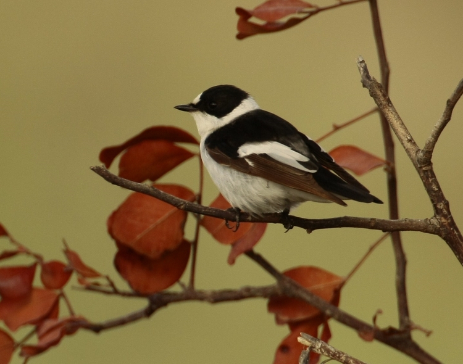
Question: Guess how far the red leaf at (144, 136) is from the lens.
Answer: 0.577 m

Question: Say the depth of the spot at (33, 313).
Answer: 0.565 m

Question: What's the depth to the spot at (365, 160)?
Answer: 0.565 m

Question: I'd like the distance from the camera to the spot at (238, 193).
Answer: 0.642 m

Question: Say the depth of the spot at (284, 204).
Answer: 0.647 m

